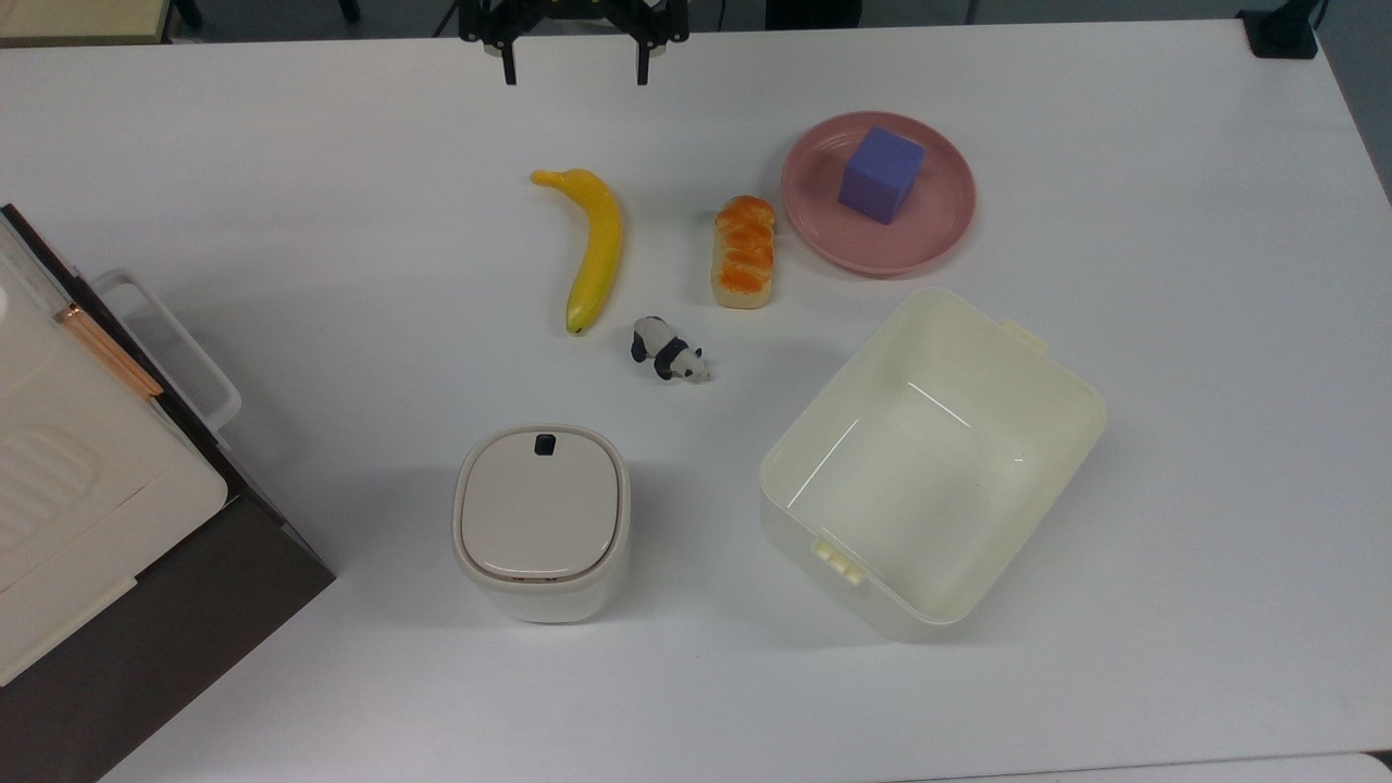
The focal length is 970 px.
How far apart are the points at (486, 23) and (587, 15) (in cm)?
6.8
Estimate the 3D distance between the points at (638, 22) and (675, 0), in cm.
3.0
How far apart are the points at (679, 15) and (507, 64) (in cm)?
12.4
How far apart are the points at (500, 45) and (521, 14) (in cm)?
3.4
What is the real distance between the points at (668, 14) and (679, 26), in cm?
1.3
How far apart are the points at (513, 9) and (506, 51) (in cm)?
3.4
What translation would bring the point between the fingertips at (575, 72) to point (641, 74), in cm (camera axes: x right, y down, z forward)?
4.7, 0.4, -0.9
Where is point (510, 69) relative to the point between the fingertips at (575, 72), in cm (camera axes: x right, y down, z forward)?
-4.2, 0.6, -2.4
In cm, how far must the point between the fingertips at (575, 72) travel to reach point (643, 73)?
4.9
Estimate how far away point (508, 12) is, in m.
0.629
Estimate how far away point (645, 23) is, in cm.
64.4
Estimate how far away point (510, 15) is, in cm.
62.6
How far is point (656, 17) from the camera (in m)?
0.654
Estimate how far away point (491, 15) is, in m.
0.641
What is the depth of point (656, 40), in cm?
65.4
